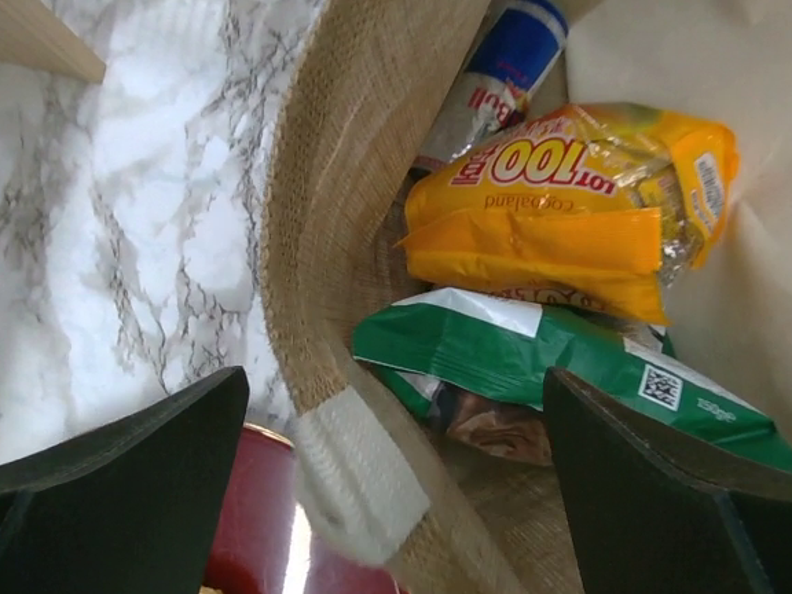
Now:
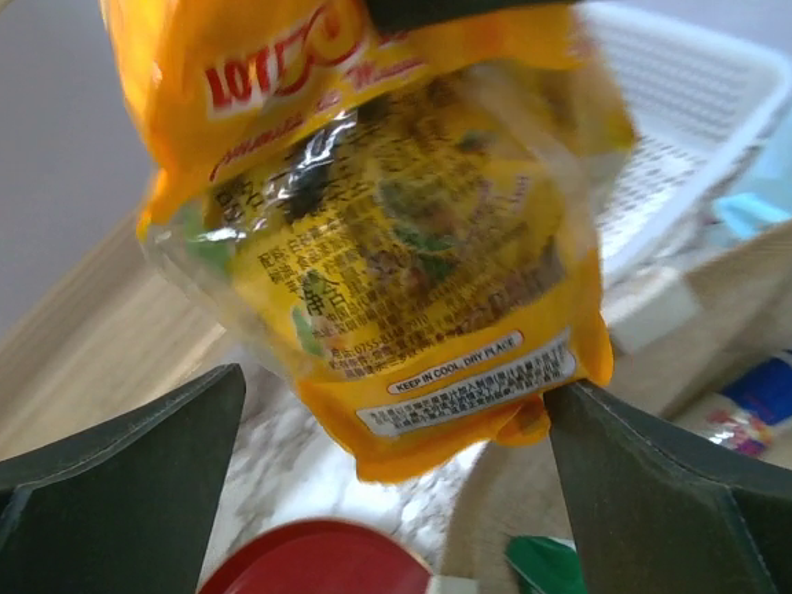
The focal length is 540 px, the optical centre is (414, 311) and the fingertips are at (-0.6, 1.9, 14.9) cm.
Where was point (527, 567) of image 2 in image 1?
[377, 352]
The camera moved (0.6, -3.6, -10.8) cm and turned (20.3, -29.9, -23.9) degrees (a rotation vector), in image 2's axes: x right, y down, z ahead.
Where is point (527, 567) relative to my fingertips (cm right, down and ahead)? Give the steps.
Same point in image 1: (377, 352)
Lens distortion: small
With the camera's turn undone = (377, 352) rotated by (-20.3, 29.9, 23.9) degrees = (618, 617)
Disparity in x = 618 − 527 = 91 px
Pixels from centre = 618 − 414 = 204 px
Depth = (focal length × move right − pixels from centre × move ahead) ÷ disparity = (540 × 0.6 − 204 × (-10.8)) ÷ 91 = (324 − (-2203.2)) ÷ 91 = 2527.2 ÷ 91 = 27.8 cm
Right of the camera = (x − centre x) × depth ÷ focal length = (527 − 414) × 27.8 ÷ 540 = 5.8 cm
Down from the camera = (y − centre y) × depth ÷ focal length = (567 − 311) × 27.8 ÷ 540 = 13.2 cm
Offset = (right, down, depth) − fingertips = (5.8, 13.2, 27.8) − (-0.6, 1.9, 14.9) = (6.4, 11.3, 12.9) cm
Between the fingers? no
